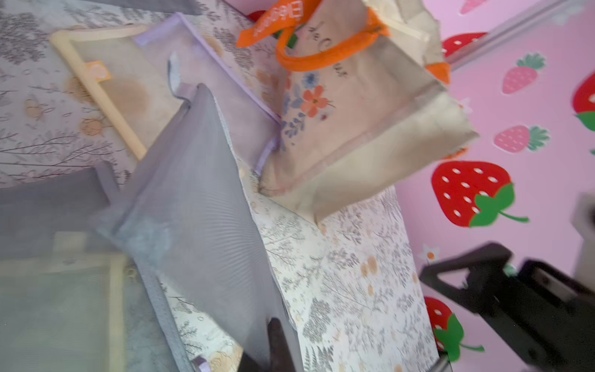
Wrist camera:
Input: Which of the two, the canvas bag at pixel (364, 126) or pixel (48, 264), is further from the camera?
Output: canvas bag at pixel (364, 126)
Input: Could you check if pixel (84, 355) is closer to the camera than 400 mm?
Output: yep
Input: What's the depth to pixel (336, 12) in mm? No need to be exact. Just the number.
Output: 294
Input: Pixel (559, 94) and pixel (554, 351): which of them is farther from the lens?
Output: pixel (559, 94)
